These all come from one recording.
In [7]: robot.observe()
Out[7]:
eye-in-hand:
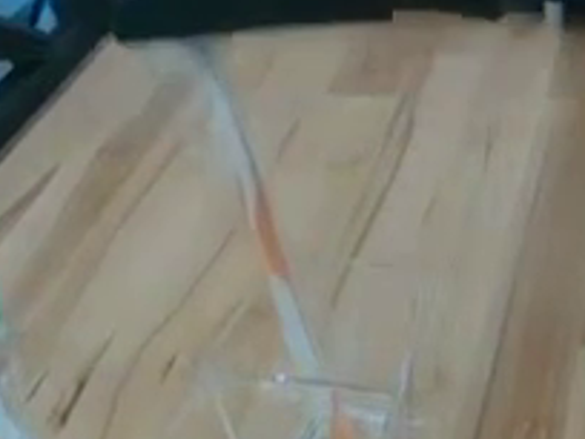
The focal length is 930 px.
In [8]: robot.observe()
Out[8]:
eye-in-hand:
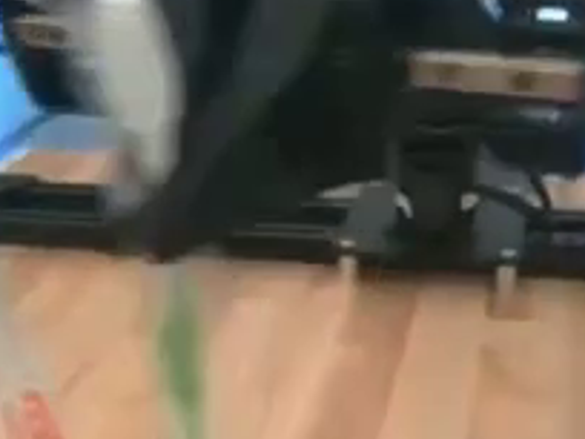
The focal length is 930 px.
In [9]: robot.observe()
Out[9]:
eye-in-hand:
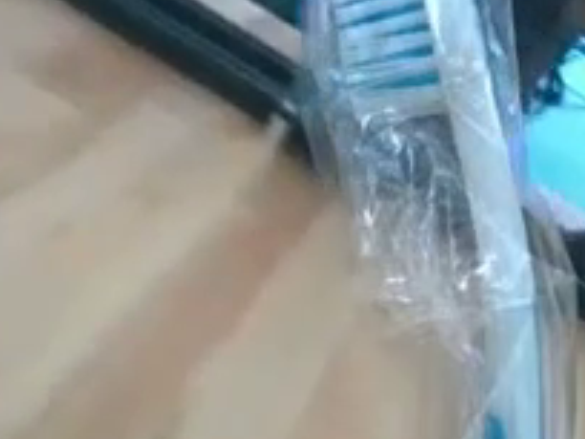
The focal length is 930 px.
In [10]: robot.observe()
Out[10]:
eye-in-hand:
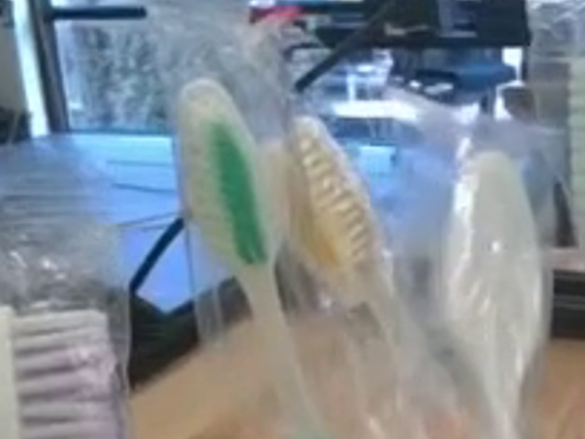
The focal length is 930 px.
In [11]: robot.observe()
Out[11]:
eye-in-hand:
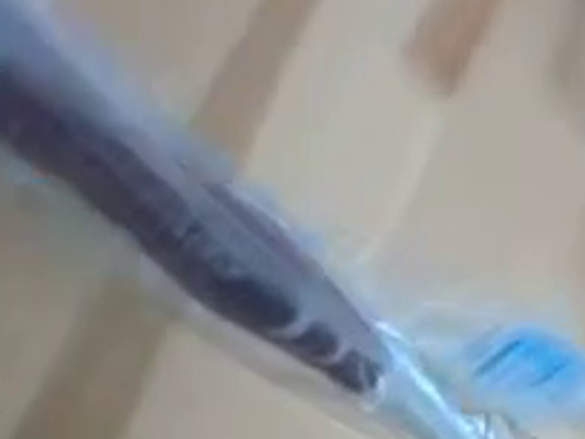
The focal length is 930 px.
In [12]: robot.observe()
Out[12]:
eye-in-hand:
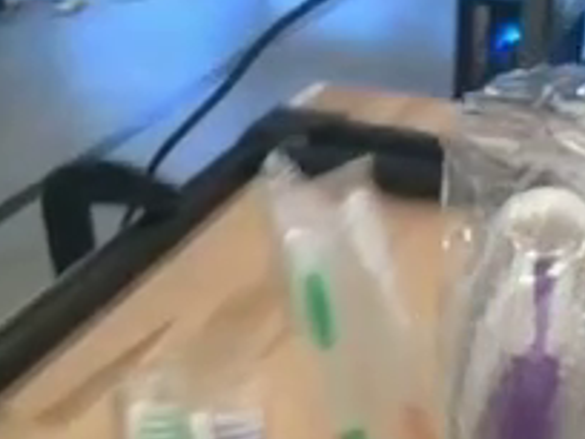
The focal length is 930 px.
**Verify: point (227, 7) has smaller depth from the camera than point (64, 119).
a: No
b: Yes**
a

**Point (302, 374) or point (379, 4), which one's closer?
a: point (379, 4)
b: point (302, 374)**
b

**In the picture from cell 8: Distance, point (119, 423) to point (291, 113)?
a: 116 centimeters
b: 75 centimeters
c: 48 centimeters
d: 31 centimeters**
d

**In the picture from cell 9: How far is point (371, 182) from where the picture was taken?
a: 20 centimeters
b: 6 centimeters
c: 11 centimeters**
c

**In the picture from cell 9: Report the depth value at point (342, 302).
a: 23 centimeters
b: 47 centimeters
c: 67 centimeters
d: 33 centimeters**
b

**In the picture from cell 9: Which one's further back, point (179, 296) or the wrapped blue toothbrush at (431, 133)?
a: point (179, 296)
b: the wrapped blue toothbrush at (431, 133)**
a

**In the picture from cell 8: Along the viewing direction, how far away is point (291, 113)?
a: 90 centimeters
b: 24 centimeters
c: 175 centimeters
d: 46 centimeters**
b

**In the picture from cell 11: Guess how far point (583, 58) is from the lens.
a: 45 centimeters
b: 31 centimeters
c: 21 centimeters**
c

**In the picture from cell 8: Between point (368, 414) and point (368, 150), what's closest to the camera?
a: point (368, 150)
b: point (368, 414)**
a

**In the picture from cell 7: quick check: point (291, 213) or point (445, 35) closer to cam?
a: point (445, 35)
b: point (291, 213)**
b

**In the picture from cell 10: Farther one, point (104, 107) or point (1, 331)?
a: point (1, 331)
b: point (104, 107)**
b

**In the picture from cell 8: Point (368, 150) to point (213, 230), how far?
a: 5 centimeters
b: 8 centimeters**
a

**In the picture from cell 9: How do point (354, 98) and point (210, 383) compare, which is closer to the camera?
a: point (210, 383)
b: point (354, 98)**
b

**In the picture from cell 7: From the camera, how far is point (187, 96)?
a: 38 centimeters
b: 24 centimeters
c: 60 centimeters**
c

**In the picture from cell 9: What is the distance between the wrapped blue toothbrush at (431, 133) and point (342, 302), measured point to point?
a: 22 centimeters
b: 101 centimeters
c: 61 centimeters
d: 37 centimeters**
d

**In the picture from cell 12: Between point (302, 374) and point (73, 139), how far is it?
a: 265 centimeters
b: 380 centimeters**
a

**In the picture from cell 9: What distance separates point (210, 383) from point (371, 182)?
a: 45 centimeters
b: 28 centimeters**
b

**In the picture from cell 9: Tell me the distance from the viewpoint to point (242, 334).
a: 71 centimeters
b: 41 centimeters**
b

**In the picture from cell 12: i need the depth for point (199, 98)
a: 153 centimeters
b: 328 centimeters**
b

